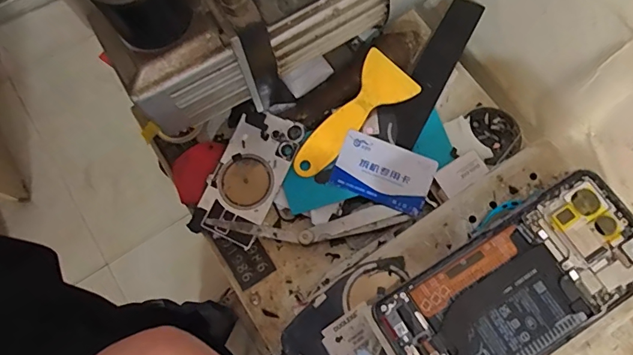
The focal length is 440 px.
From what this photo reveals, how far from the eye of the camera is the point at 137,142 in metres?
1.596

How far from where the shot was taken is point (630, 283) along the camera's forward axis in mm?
257

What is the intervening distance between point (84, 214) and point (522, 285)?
5.360ft

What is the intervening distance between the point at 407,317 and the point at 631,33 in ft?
0.947

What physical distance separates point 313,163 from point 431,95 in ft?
0.430

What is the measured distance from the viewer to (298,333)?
31.1 centimetres

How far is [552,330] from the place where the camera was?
250mm

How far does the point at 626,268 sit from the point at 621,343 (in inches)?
6.40

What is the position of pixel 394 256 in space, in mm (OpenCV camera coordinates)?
(57, 58, 325)

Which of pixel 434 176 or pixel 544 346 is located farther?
pixel 434 176

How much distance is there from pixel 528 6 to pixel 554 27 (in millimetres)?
33

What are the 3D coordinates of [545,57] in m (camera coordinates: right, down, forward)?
(0.225, -0.118, 0.437)

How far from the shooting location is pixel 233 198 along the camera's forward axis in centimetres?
41.4

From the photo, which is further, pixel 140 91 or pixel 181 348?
pixel 140 91

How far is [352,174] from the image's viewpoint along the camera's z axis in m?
0.404

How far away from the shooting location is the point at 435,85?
42.7cm

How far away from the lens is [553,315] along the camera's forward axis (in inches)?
9.92

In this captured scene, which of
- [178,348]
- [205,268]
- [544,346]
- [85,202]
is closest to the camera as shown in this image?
[178,348]

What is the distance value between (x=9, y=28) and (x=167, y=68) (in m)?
1.773

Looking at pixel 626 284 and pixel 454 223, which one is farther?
pixel 454 223

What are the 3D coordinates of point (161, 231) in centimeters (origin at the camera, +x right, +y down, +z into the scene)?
(-51.6, 18.2, 148.4)

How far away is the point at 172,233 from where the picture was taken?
4.867ft

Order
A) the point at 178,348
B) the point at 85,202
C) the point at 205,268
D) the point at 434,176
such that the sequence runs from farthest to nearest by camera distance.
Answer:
1. the point at 85,202
2. the point at 205,268
3. the point at 434,176
4. the point at 178,348
